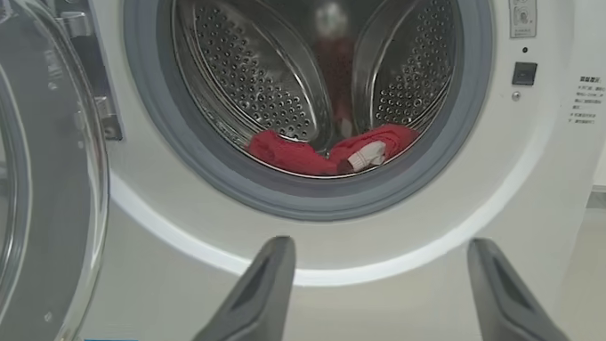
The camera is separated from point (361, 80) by 68.8 cm.
